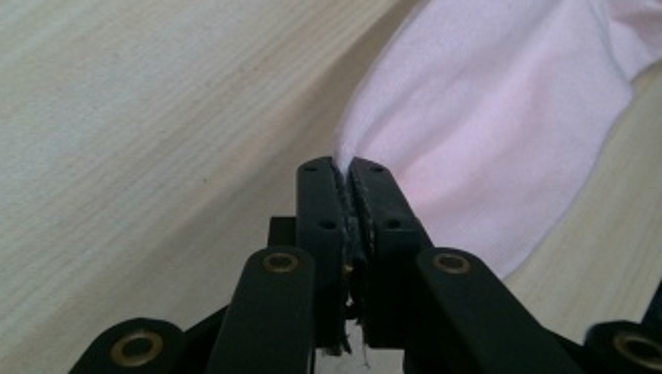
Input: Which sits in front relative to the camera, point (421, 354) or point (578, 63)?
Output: point (421, 354)
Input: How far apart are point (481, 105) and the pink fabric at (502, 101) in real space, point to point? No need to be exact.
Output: 8 mm
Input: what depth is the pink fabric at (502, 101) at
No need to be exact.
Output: 141 mm
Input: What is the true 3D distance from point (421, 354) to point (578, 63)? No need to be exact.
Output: 127 mm
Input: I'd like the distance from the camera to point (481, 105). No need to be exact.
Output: 138 mm
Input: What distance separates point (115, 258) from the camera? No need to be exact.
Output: 108 mm
